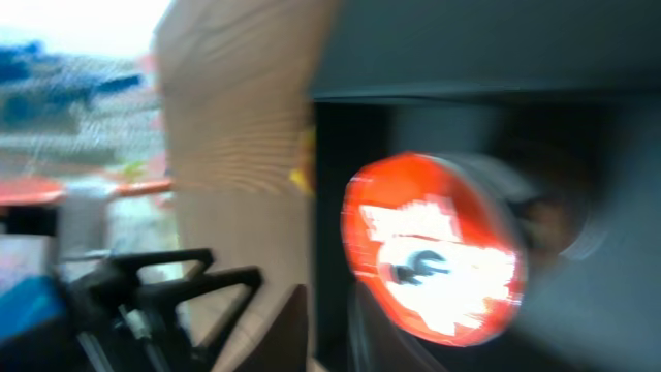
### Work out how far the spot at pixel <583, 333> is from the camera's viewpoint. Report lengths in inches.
Close to 6.8 inches.

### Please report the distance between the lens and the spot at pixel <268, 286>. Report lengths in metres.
It's roughly 0.457 metres from the lens.

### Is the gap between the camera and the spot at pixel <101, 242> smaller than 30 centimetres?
Yes.

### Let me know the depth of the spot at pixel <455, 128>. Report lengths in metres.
0.211 metres.

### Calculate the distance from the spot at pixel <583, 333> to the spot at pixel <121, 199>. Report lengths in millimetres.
Best guess: 1044 millimetres.

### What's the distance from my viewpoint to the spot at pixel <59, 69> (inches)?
32.6 inches or so.

